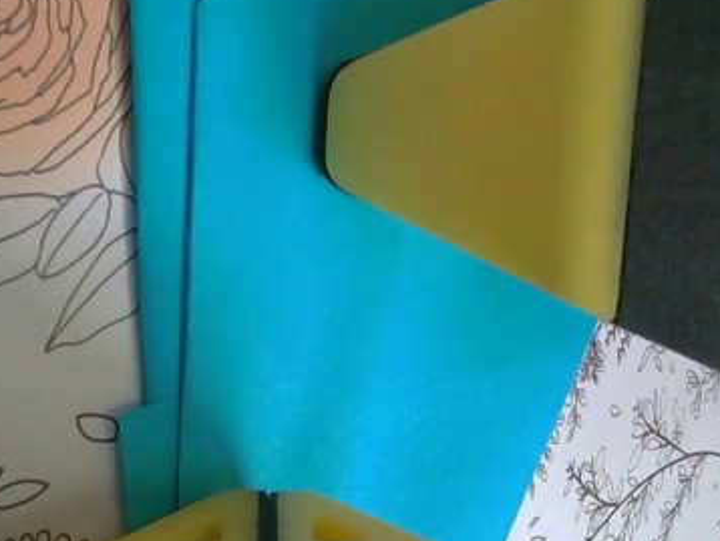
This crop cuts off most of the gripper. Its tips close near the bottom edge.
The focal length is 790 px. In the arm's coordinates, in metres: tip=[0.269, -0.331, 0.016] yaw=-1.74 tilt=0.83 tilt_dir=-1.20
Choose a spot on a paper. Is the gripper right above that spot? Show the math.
Paper: at (365, 367)
Spot straight below the gripper: (250, 524)
Gap right in the image ≈ 0.021 m
Gap up in the image ≈ 0.016 m
Image right, in the arm's axes = (cos(yaw), sin(yaw)) = (cos(-1.74), sin(-1.74)) = (-0.168, -0.986)
Image up, in the arm's axes = (-sin(yaw), cos(yaw)) = (0.986, -0.168)
Move = gap right × image right + gap up × image up = 0.021 × (-0.168, -0.986) + 0.016 × (0.986, -0.168) = (0.012, -0.023) m
New position = tip + move = (0.269, -0.331) + (0.012, -0.023) = (0.281, -0.354) m
Length of the move = √(0.012² + (-0.023)²) = 0.026 m
Lined up (within 0.02 m)? 0.026 ≥ 0.02, so no
